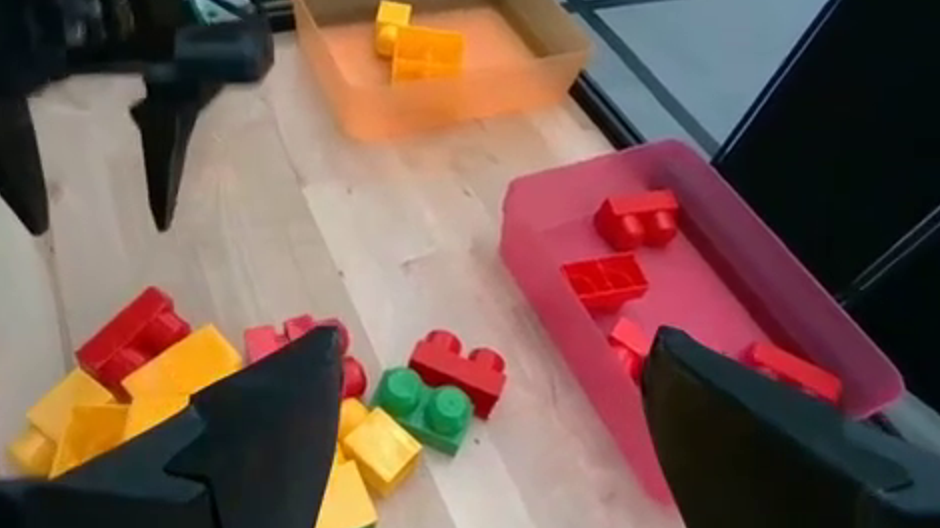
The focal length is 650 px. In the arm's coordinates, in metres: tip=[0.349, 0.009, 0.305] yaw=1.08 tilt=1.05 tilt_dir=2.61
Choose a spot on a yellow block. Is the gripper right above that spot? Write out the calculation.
Yellow block: at (383, 447)
Where the gripper would land: below the picture
Error right in the picture ≈ -0.021 m
Error up in the picture ≈ 0.093 m
Picture right, in the arm's axes = (cos(yaw), sin(yaw)) = (cos(1.08), sin(1.08)) = (0.471, 0.882)
Picture up, in the arm's axes = (-sin(yaw), cos(yaw)) = (-0.882, 0.471)
Move = error right * picture right + error up * picture up = -0.021 * (0.471, 0.882) + 0.093 * (-0.882, 0.471) = (-0.092, 0.025) m
New position = tip + move = (0.349, 0.009) + (-0.092, 0.025) = (0.257, 0.034) m
Length of the move = sqrt((-0.092)^2 + 0.025^2) = 0.095 m
Lined up (within 0.02 m)? 0.095 >= 0.02, so no
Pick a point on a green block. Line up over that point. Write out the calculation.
Green block: at (431, 413)
Where the gripper would land: below the picture
Error right in the picture ≈ 0.008 m
Error up in the picture ≈ 0.115 m
Picture right, in the arm's axes = (cos(yaw), sin(yaw)) = (cos(1.08), sin(1.08)) = (0.471, 0.882)
Picture up, in the arm's axes = (-sin(yaw), cos(yaw)) = (-0.882, 0.471)
Move = error right * picture right + error up * picture up = 0.008 * (0.471, 0.882) + 0.115 * (-0.882, 0.471) = (-0.098, 0.061) m
New position = tip + move = (0.349, 0.009) + (-0.098, 0.061) = (0.251, 0.070) m
Length of the move = sqrt((-0.098)^2 + 0.061^2) = 0.115 m
Lined up before the move (within 0.02 m)? 0.115 >= 0.02, so no
